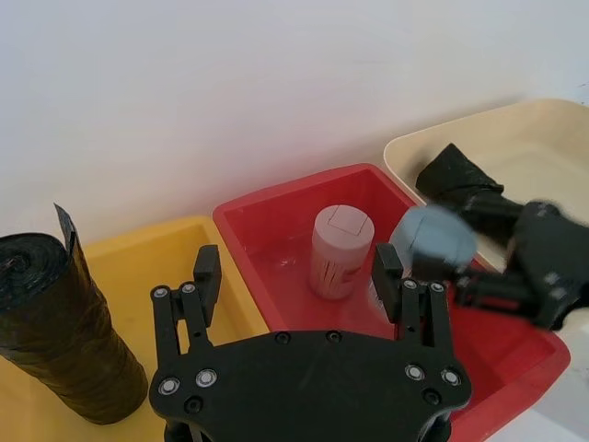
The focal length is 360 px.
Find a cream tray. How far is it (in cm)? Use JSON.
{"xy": [544, 139], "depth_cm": 58.1}
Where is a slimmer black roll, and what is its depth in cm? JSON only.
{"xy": [55, 331], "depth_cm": 16.4}
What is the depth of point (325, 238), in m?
0.298
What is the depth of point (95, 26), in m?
0.218
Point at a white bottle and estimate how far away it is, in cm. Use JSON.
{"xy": [339, 251], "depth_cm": 29.7}
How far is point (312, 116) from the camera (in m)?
0.363
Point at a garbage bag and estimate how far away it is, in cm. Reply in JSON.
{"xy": [456, 180], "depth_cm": 44.4}
